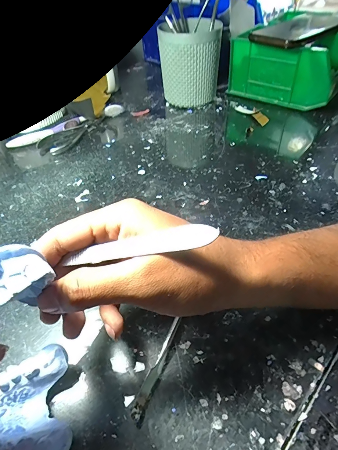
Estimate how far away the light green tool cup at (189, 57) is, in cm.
48.7
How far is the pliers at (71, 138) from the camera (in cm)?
45.3
